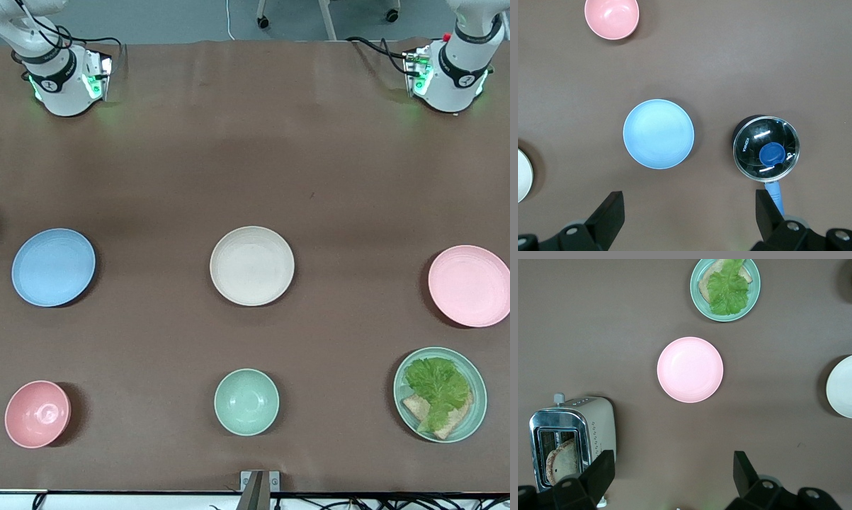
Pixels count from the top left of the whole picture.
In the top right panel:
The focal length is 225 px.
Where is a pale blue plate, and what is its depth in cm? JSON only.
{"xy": [658, 134], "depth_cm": 62.1}
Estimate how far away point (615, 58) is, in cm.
62.0
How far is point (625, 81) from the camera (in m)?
0.628
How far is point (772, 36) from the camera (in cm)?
61.4
